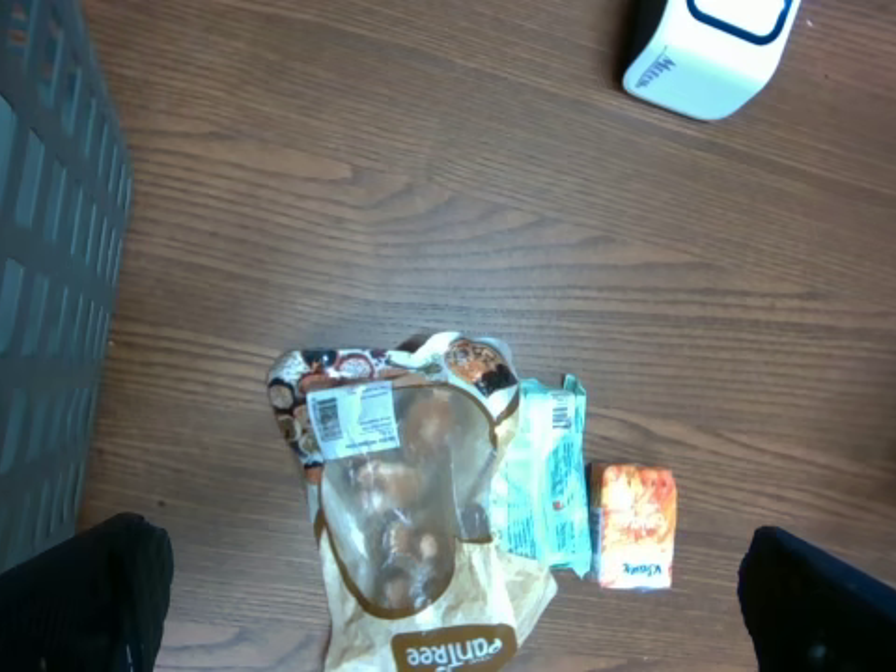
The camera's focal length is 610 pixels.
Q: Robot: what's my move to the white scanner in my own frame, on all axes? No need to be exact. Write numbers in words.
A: right: sixteen centimetres; up: seven centimetres; forward: thirty-five centimetres
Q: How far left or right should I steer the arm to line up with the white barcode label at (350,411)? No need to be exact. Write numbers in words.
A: left: six centimetres
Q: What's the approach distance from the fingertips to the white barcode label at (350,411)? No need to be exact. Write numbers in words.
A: twenty-two centimetres
